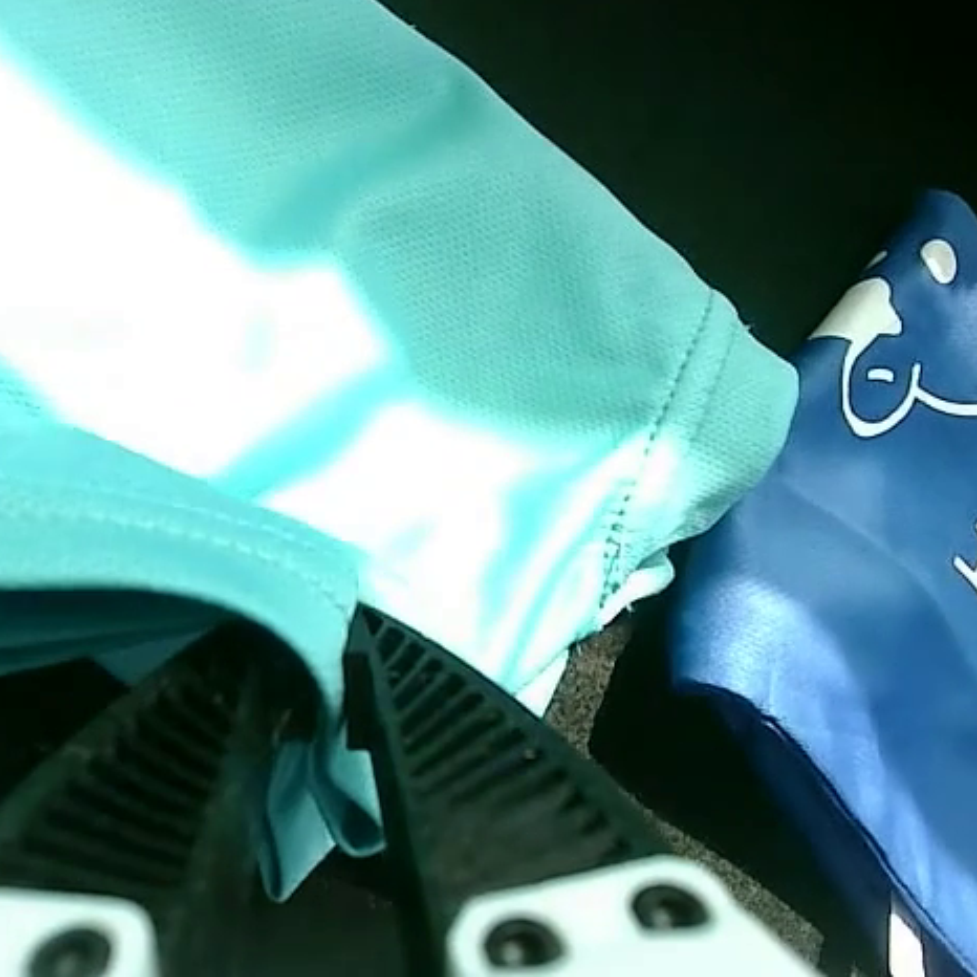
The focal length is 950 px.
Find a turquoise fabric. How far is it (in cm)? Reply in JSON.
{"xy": [124, 288], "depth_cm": 16.6}
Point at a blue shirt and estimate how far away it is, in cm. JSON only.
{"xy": [900, 579], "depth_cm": 21.3}
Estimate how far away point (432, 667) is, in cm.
11.4
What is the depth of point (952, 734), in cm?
21.7
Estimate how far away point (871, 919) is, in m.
0.210
